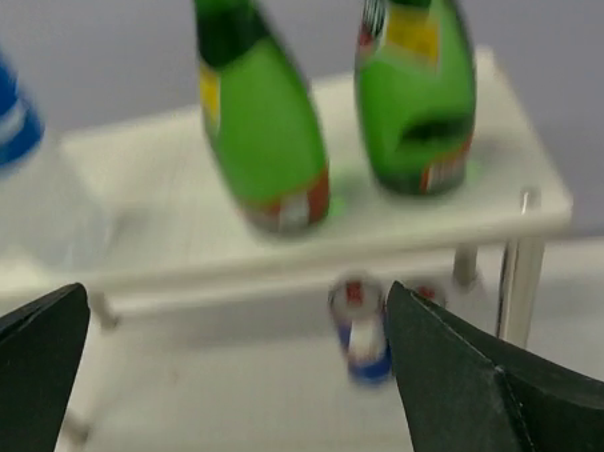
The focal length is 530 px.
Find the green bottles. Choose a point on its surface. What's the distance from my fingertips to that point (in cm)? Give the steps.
Where the fingertips would meet: at (234, 299), depth ~ 14.9 cm
Green bottles: at (263, 104), depth ~ 27.2 cm
Forward = object depth - fingertip depth = 27.2 - 14.9 = 12.3 cm
Right of the fingertips ~ 1.0 cm
Down from the fingertips ~ -8.6 cm
Total distance = sqrt(forward**2 + right**2 + down**2) = sqrt(12.3**2 + 1.0**2 + (-8.6)**2) = 15.0 cm
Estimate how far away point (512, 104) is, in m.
0.382
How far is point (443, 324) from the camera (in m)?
0.108
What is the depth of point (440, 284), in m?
0.650
